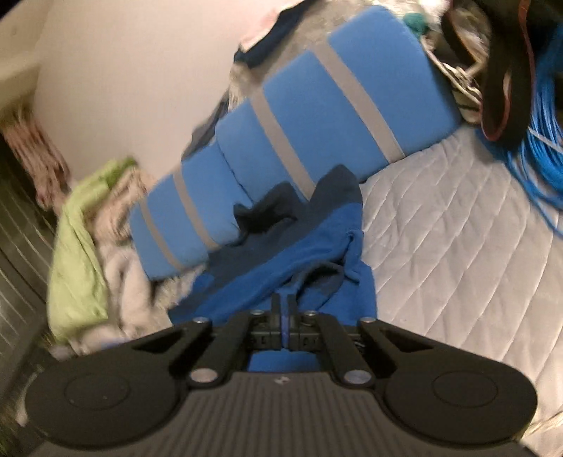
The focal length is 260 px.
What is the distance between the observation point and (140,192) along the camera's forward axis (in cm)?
110.6

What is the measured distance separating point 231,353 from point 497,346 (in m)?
0.238

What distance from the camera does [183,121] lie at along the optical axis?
99.3 centimetres

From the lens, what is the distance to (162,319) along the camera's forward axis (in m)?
0.824

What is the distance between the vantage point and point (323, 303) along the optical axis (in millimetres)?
355

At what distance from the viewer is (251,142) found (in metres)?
0.620

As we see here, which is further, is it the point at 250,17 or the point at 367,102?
the point at 250,17

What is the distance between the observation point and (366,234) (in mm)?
428

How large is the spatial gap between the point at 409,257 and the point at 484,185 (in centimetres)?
16.4

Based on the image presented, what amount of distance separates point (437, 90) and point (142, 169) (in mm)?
1314

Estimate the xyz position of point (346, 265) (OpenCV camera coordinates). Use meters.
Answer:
(0.090, 0.034, 0.360)

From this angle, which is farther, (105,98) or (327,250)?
(105,98)

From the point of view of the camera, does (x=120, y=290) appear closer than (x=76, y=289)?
No

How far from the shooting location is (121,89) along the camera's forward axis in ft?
3.087

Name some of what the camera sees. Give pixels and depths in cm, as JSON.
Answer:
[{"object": "pillows", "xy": [317, 116], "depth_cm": 51.1}, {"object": "blue fleece", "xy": [317, 253], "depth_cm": 40.6}]

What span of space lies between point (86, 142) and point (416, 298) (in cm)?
175.1

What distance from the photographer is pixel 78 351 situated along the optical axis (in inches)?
29.77

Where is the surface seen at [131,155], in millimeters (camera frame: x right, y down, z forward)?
(-787, -451, 1176)
